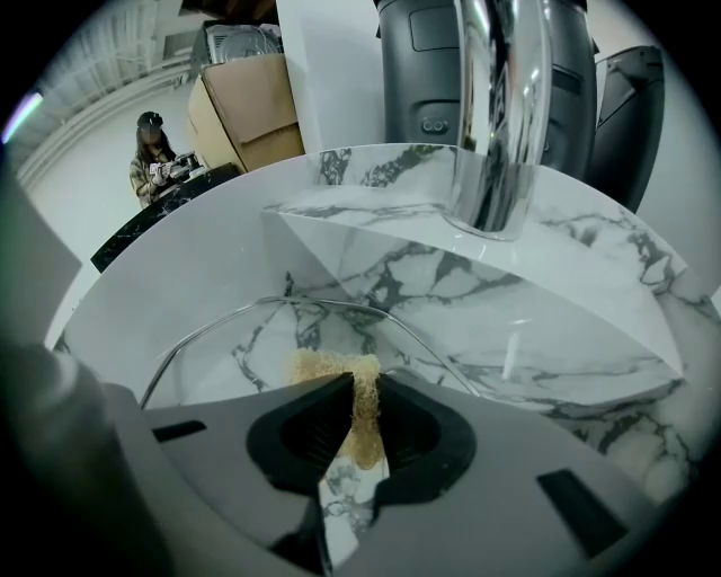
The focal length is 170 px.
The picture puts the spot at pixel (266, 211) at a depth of 15 cm.
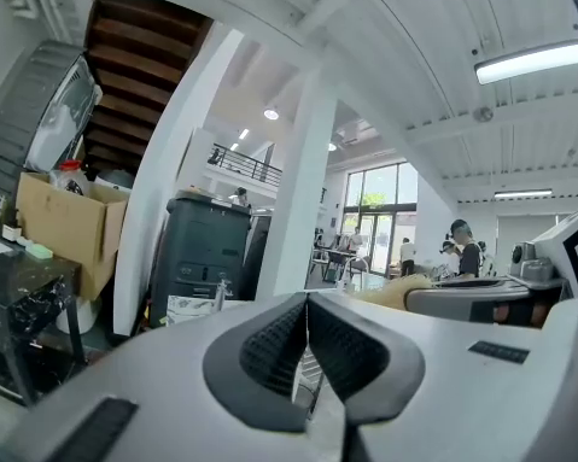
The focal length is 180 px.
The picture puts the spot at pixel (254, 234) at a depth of 164 cm.
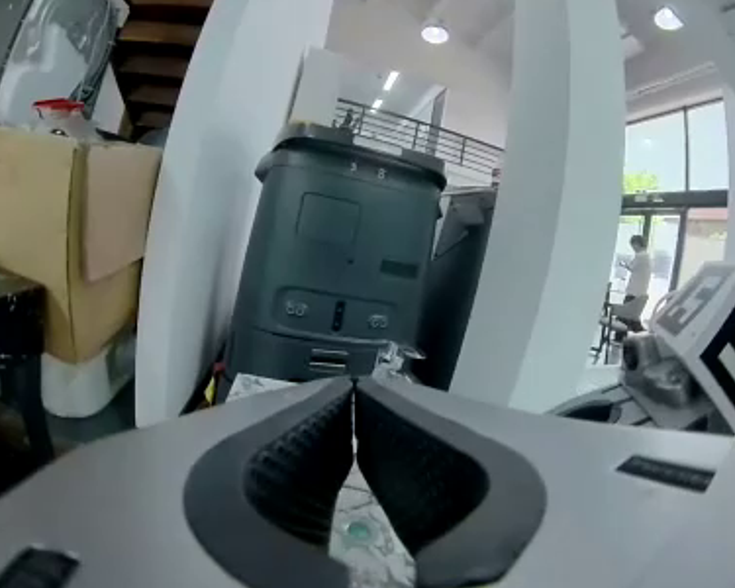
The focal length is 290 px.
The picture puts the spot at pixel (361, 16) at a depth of 351 cm.
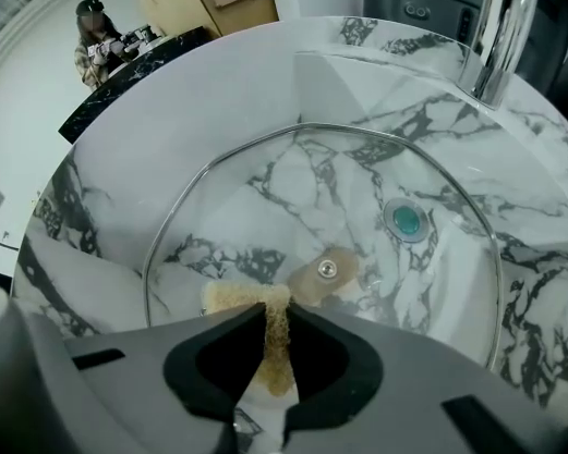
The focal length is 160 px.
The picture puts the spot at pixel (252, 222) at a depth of 20 cm.
